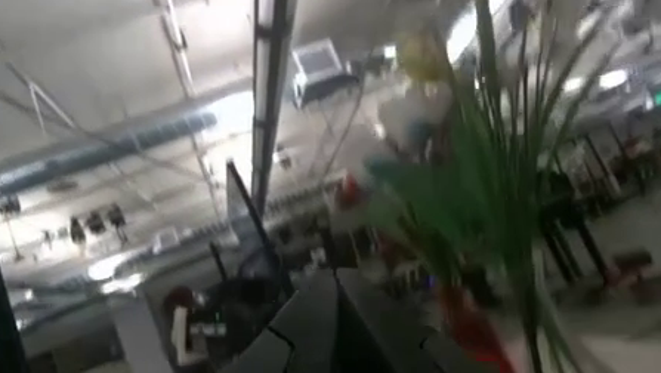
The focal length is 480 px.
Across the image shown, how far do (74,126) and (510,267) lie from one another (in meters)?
3.840

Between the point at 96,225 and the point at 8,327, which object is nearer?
the point at 8,327

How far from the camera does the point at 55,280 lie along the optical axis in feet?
13.913

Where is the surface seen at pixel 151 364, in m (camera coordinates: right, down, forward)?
(-1.677, 1.665, 4.289)

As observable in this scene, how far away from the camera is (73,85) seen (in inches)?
123.08

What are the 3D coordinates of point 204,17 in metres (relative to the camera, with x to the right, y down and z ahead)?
(-0.833, -1.112, 3.128)

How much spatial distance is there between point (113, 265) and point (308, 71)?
8.395 feet

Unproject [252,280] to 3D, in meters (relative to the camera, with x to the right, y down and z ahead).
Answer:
(-0.118, 0.139, 0.700)

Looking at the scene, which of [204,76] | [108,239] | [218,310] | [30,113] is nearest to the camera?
[218,310]

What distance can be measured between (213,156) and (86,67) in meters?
1.679

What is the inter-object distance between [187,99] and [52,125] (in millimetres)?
1021

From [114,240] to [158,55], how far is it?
1.990m

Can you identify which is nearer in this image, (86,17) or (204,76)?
(86,17)

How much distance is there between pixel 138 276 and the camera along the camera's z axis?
4410mm

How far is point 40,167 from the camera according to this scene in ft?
11.506

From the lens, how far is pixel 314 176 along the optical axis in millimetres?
4724

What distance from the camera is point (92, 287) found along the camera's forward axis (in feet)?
14.166

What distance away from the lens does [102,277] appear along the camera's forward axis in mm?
4338

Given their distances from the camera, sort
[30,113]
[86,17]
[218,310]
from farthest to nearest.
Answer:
[30,113] → [86,17] → [218,310]

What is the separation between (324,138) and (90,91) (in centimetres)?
223.3

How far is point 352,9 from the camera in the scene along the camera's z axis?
3802 mm

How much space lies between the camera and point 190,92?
3791mm

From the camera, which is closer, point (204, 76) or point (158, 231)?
point (204, 76)
